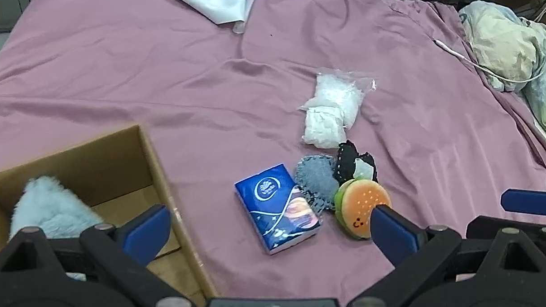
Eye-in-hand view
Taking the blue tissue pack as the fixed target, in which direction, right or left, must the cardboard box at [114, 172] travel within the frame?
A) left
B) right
B

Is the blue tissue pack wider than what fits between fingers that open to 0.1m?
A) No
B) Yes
A

